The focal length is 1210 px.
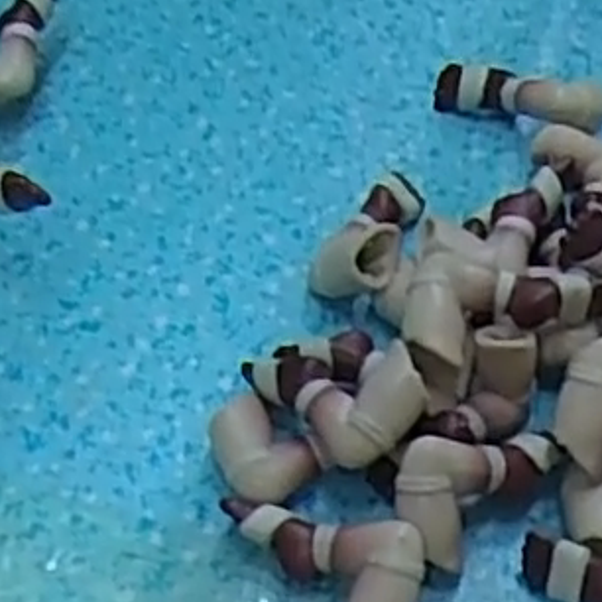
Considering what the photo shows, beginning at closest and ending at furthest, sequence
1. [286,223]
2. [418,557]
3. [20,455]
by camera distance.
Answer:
[418,557]
[20,455]
[286,223]

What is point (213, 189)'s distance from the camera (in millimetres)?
205

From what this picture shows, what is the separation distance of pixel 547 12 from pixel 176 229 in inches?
3.40

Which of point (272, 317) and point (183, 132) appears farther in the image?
point (183, 132)

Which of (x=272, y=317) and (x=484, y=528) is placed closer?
(x=484, y=528)

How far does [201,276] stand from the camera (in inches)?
7.56

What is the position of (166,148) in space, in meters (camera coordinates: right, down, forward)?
(-0.023, -0.026, 0.211)

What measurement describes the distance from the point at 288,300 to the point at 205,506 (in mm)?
39

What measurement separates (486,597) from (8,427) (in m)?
0.071

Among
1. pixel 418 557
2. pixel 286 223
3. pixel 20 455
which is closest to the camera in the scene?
pixel 418 557

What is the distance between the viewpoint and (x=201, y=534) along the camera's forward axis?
0.162 m

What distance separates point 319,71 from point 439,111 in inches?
0.92

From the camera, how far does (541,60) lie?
0.735ft

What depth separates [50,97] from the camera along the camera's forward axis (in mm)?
220

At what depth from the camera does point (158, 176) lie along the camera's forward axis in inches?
8.12

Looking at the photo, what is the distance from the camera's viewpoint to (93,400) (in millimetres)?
176

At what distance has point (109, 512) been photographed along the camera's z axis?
165 millimetres

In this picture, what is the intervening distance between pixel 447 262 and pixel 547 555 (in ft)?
0.138

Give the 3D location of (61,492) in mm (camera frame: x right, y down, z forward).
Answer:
(-33, 26, 166)

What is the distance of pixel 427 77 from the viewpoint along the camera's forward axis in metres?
0.222

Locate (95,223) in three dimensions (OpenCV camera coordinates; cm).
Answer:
(-3.3, -1.2, 19.9)

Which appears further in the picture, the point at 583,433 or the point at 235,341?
the point at 235,341
